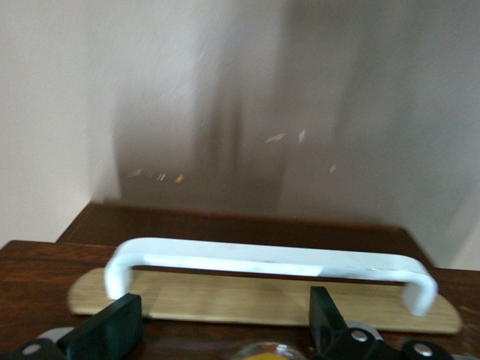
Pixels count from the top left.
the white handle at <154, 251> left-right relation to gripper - left
